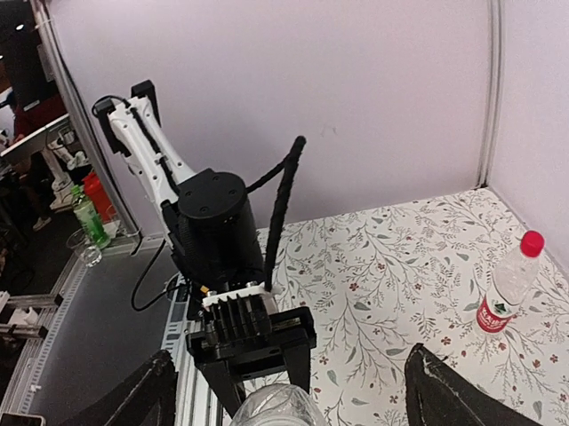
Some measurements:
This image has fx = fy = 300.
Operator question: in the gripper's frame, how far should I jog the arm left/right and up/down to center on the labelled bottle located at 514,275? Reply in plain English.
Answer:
Aligning the claw with the labelled bottle located at 514,275 in the end effector's frame takes 0.303 metres right and 0.125 metres down.
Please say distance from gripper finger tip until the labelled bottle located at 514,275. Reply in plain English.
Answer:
The distance separating the labelled bottle located at 514,275 from the fingertips is 0.378 metres.
